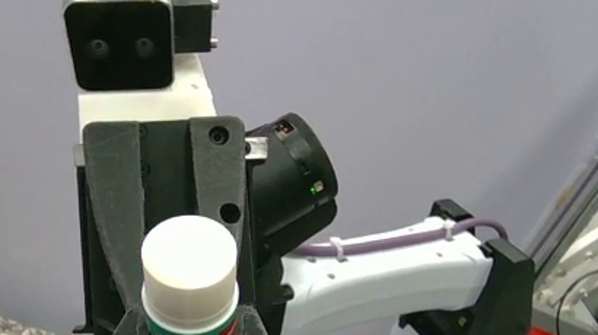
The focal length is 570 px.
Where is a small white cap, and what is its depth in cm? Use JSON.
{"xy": [187, 251], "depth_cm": 10.7}
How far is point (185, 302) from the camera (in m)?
0.107
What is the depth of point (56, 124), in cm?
73.0
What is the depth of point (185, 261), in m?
0.106
